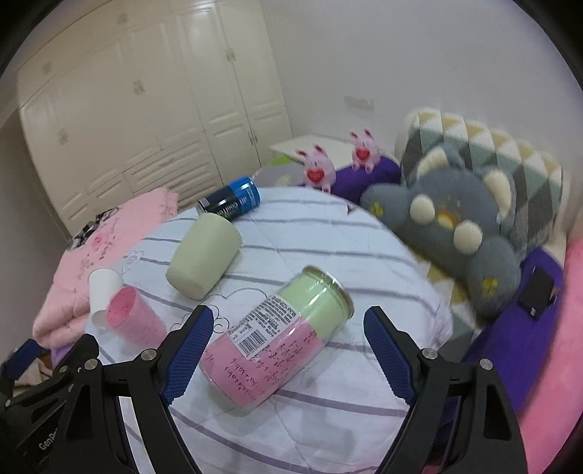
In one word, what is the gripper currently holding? Nothing
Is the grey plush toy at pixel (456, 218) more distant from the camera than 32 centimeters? Yes.
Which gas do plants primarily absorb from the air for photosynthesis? Carbon dioxide
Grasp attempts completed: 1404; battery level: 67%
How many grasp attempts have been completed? A total of 1404 grasp attempts have been completed.
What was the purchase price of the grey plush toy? The price of the plush toy cannot be determined from the photo.
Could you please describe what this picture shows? The picture shows a black gripper over a striped surface with several cup-like objects and a blue can, with plush toys and white cabinets in the background.
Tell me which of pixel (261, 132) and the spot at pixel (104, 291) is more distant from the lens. Of pixel (261, 132) and the spot at pixel (104, 291), the camera is farther from pixel (261, 132).
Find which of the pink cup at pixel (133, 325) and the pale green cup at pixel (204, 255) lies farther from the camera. Between the pink cup at pixel (133, 325) and the pale green cup at pixel (204, 255), the more distant from the lens is the pale green cup.
